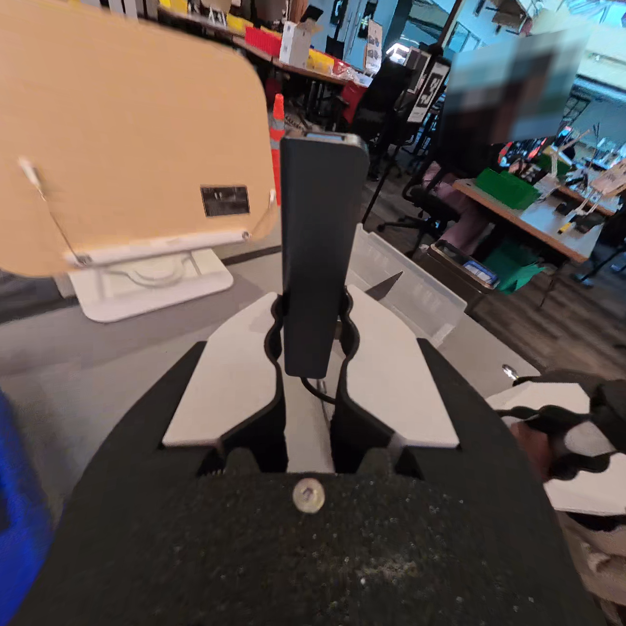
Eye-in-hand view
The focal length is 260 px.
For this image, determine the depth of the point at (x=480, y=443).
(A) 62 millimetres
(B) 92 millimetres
(A) 62 millimetres
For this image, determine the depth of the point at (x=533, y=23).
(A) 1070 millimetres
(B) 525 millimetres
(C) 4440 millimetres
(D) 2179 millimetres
(C) 4440 millimetres
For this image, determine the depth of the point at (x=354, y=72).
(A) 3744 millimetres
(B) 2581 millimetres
(B) 2581 millimetres
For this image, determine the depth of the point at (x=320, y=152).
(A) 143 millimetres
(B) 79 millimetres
(B) 79 millimetres
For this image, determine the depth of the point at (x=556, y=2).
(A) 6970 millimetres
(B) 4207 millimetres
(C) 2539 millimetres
(B) 4207 millimetres
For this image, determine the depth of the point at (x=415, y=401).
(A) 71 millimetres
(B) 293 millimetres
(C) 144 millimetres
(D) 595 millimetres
(A) 71 millimetres
